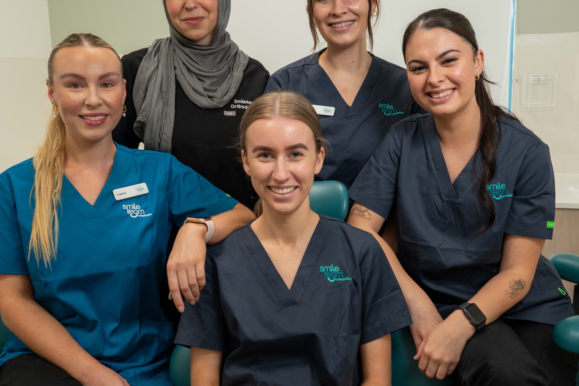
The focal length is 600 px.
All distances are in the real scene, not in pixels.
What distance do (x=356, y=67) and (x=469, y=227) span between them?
0.63 m

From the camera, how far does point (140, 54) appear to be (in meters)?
1.91

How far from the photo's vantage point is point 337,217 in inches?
62.6

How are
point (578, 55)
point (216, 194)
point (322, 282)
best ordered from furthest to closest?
1. point (578, 55)
2. point (216, 194)
3. point (322, 282)

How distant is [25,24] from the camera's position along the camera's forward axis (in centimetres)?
322

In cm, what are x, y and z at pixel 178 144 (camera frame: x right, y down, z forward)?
(-34, -15, 181)

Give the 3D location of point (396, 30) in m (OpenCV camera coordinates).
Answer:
(0.53, -0.81, 2.96)

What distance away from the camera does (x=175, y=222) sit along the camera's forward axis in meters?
1.55

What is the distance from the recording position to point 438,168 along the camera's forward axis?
152 centimetres

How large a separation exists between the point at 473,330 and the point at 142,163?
0.91 m

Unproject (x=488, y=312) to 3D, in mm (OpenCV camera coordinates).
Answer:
(460, 277, 1391)

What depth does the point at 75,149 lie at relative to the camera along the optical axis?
4.92 feet

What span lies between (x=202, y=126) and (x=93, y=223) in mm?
518

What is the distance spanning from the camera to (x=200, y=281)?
4.12ft

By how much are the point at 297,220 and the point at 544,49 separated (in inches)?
75.6

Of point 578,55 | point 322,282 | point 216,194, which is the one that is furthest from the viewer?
point 578,55

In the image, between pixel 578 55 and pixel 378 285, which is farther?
pixel 578 55

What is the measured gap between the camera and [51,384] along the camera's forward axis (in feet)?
4.28

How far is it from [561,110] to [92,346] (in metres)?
2.26

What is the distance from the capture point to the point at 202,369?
1240 mm

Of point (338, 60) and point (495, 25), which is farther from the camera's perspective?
point (495, 25)

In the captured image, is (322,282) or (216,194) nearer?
(322,282)

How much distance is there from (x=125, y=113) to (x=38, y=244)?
61 cm
